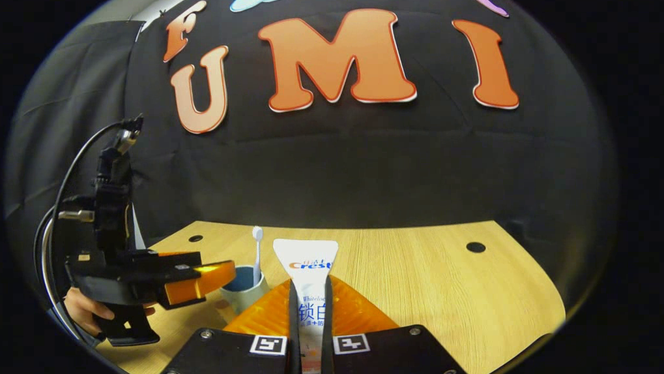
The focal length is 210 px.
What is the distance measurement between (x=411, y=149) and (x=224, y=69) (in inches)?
24.18

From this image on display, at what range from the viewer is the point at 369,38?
0.377 metres

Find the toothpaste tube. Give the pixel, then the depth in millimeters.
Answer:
(305,257), 139 millimeters

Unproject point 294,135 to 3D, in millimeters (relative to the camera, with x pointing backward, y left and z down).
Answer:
(-533, 97, -157)

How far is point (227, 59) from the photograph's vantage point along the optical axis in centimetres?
47.1

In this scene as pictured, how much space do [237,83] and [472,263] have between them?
809 millimetres

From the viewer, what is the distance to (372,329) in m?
0.073

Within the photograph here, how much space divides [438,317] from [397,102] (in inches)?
19.63

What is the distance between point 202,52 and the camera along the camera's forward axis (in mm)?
466

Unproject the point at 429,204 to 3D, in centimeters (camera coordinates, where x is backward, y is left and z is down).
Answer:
(-52.1, -26.9, 5.3)

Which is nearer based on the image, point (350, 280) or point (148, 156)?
point (350, 280)

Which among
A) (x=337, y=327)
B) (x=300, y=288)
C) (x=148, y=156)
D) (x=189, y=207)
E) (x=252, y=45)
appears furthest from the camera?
(x=189, y=207)

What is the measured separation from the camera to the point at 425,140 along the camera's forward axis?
460mm

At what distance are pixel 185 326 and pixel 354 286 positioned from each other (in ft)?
1.089

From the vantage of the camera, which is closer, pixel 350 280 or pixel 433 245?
pixel 350 280

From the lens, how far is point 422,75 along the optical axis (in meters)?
0.392

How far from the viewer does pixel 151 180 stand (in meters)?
0.610

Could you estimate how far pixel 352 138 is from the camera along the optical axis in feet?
1.651
